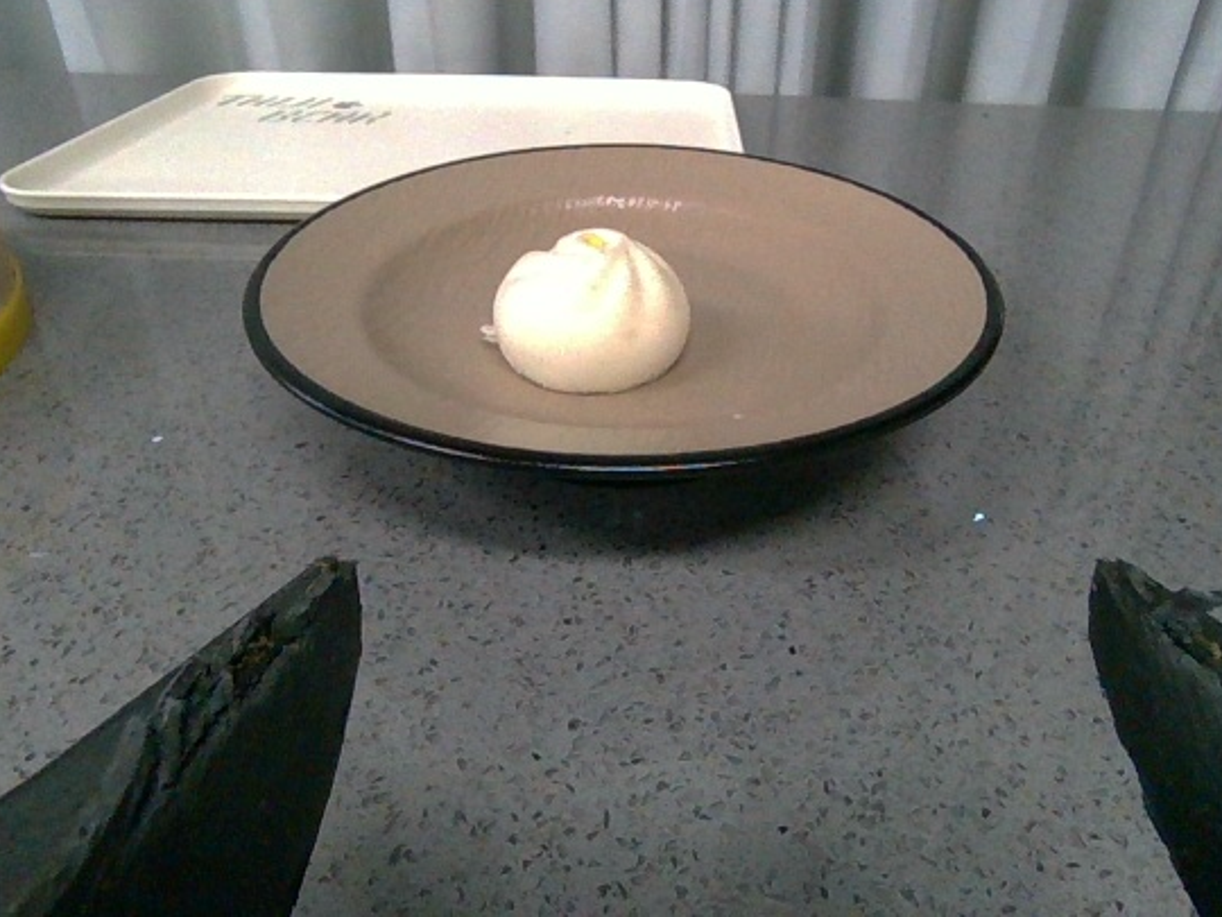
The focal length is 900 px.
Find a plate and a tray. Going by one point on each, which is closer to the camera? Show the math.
Plate: at (845, 311), depth ≈ 29.9 cm
Tray: at (241, 146), depth ≈ 54.7 cm
Compare the depths: 29.9 < 54.7
Answer: plate
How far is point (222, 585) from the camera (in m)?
0.228
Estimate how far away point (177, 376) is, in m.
0.317
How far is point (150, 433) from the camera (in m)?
0.287
